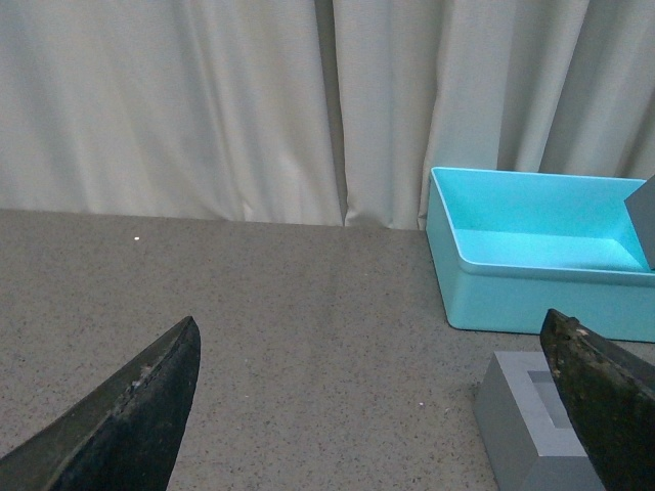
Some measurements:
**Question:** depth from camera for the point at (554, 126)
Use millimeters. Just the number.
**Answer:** 588

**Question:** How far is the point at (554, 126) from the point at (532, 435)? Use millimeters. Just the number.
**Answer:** 473

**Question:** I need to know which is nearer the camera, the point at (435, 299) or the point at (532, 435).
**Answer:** point at (532, 435)

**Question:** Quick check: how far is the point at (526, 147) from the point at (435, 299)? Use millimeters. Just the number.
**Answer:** 268

